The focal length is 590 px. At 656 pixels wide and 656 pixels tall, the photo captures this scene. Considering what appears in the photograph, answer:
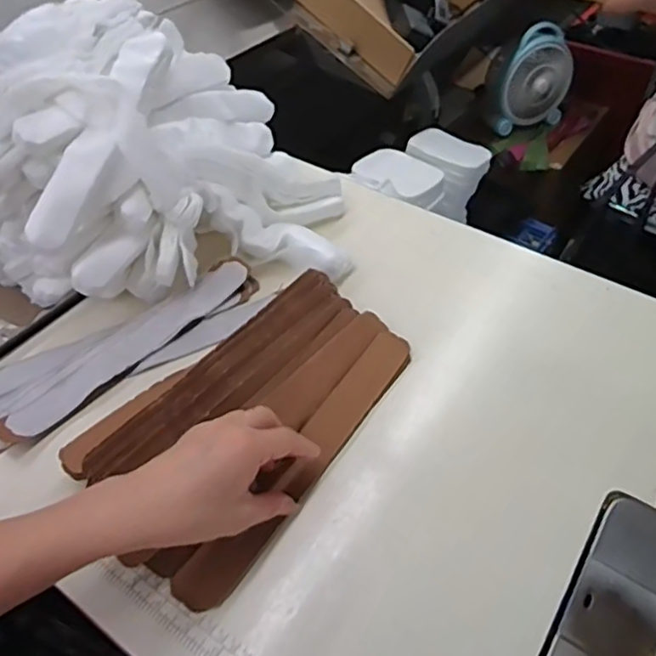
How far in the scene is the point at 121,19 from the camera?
62.5 cm

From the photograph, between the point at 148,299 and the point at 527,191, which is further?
the point at 527,191

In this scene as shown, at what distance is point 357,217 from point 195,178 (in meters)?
0.211

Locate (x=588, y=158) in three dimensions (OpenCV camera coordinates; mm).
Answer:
(898, -584, 2025)

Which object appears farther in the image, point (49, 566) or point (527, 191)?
point (527, 191)

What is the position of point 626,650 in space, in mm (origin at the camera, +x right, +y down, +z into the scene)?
(201, 217, 396)

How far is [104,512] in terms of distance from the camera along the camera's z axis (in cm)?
34.6

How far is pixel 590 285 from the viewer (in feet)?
2.092

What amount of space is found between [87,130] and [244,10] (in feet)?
2.655

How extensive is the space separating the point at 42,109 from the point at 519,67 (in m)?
1.409

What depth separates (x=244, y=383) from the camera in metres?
0.499

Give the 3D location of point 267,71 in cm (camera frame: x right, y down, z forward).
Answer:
(-22.9, -96.4, 221.2)

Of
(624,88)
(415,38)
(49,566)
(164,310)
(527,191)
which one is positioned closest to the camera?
(49,566)

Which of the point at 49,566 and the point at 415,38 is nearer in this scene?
the point at 49,566

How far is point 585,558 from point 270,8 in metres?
1.165

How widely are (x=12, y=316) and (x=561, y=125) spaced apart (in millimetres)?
1581

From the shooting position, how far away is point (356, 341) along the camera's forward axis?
0.549 meters

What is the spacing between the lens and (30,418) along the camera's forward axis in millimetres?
497

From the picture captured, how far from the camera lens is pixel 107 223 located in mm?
564

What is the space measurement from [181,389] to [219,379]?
3.3 cm

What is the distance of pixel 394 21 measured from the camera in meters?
1.247

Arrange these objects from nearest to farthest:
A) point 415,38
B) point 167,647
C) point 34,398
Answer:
point 167,647 < point 34,398 < point 415,38

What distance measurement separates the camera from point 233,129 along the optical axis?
65.8 centimetres
